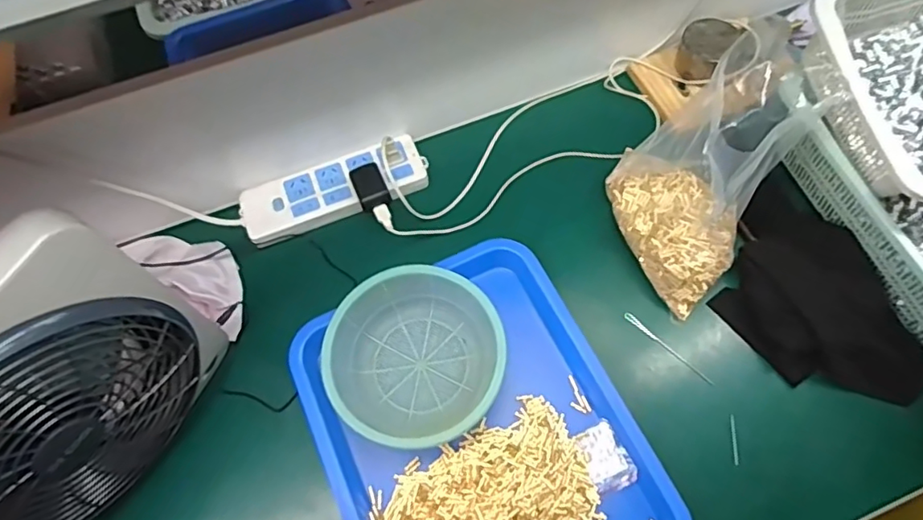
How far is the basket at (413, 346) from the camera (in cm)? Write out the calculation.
Edge pixels: (320, 357), (506, 357)
Physical size ≈ 20.2 cm
Apparent size = 506 - 320 = 186 px
Focal length ≈ 570 px
Distance from the camera = focal length × physical size / apparent size = 570 × 20.2 / 186 = 61.9 cm
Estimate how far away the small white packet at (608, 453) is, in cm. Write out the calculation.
Edge pixels: (588, 428), (623, 488)
Physical size ≈ 7.2 cm
Apparent size = √((623 - 588)² + (488 - 428)²) = 69 px
Distance from the camera = focal length × physical size / apparent size = 570 × 7.2 / 69 = 59.5 cm
